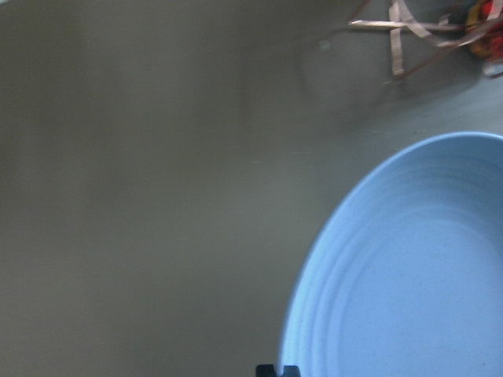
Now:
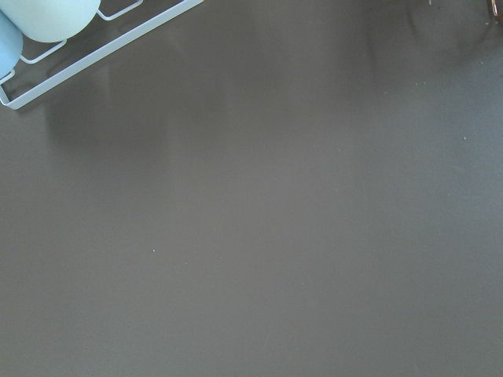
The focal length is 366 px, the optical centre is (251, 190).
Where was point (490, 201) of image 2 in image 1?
hidden
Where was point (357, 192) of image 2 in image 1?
[212, 295]
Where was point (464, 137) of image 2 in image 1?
hidden
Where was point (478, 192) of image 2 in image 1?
hidden
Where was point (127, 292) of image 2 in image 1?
out of view
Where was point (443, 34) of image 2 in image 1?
[336, 91]
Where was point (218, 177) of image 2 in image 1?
out of view
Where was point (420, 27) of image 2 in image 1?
[309, 78]
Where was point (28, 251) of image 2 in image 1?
out of view
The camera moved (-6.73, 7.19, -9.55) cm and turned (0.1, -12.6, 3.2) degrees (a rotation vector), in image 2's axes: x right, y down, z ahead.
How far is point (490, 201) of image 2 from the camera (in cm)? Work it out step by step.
Same point in image 1: hidden, so can't triangulate
Depth by eye ~ 34.5 cm
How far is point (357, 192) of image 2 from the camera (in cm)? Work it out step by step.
Same point in image 1: (212, 295)
Lens distortion: small
With the camera's turn undone = (212, 295) rotated by (-0.1, 12.6, -3.2) degrees = (299, 296)
Parallax in y = 296 - 192 = 104 px
Pixels from centre = 296 - 190 = 106 px
Depth = (focal length * move down - pixels from centre * move ahead) / parallax = (366 * 7.19 - 106 * (-9.55)) / 104 = (2631.54 - (-1012.3)) / 104 = 3643.84 / 104 = 35.0 cm
